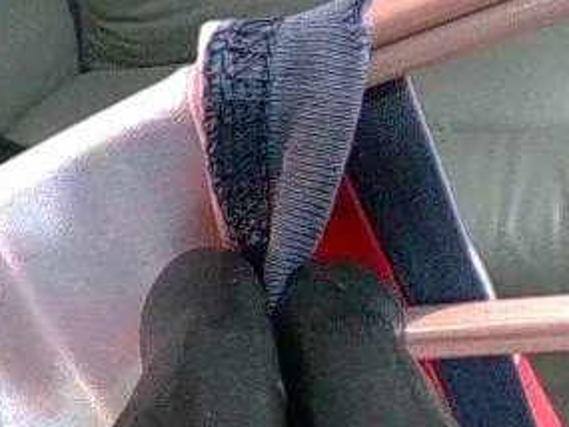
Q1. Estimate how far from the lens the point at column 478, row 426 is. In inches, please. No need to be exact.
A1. 5 inches

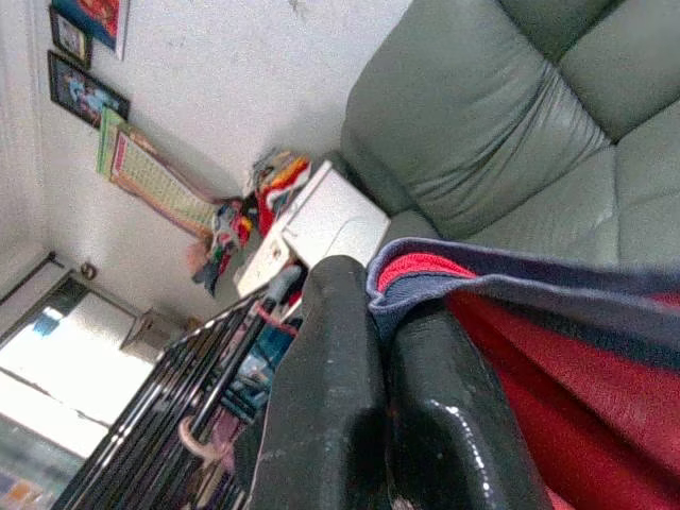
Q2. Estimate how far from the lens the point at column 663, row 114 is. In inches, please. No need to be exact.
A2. 32 inches

